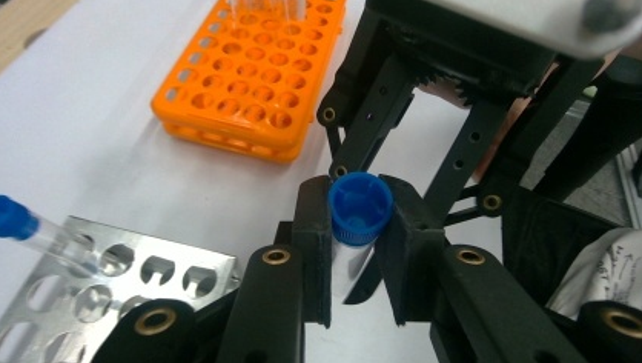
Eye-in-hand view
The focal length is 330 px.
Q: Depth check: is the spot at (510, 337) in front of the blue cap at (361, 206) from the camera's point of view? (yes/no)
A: Yes.
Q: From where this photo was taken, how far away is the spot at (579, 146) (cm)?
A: 50.6 cm.
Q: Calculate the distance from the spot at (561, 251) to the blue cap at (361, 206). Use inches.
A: 16.1 in or so.
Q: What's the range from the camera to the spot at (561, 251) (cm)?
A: It's 38.9 cm away.
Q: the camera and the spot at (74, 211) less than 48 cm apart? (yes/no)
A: Yes.
